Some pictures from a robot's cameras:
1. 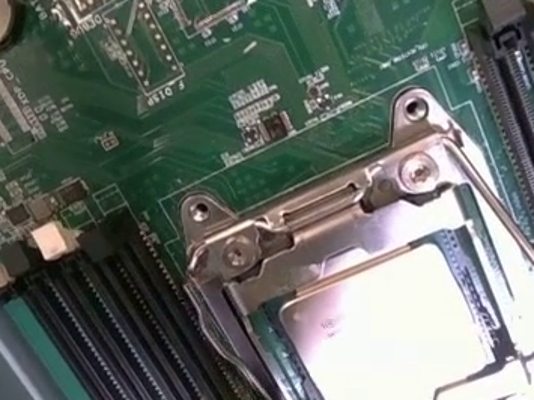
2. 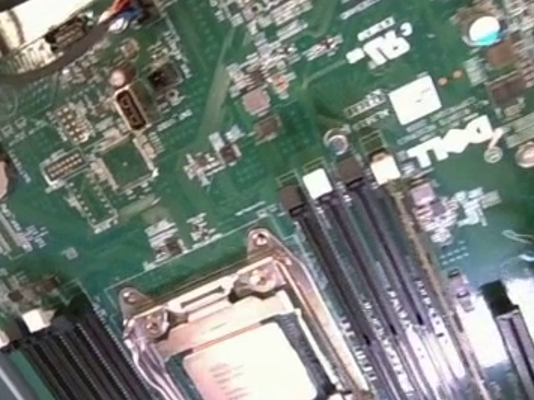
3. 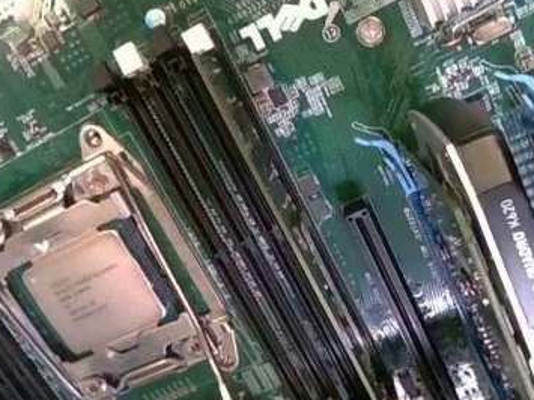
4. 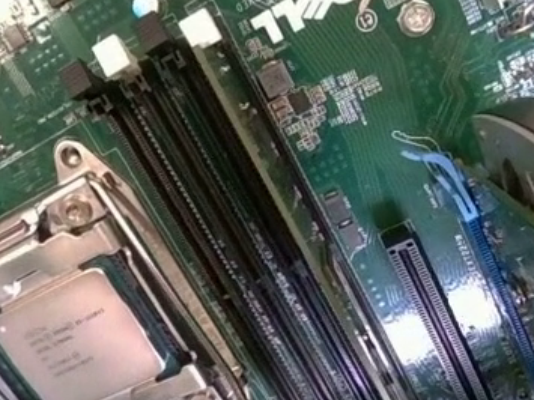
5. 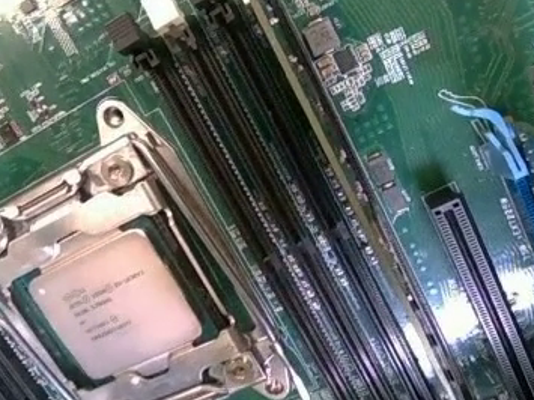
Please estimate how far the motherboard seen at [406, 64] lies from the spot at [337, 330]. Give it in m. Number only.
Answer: 0.076
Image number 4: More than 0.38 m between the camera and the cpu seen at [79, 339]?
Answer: No
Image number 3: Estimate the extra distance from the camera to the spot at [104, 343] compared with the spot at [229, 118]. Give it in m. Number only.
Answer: 0.042
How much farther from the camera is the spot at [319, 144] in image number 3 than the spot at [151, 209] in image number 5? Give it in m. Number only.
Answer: 0.034
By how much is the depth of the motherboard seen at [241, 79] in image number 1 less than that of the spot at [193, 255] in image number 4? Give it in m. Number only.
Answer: 0.022
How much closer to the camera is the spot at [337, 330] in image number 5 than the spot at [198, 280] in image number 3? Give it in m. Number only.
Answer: 0.035
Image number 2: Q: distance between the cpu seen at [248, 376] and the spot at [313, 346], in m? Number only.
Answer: 0.028
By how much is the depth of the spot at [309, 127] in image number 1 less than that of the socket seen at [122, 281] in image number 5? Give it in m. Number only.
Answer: 0.026
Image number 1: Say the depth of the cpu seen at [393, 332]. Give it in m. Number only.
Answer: 0.148
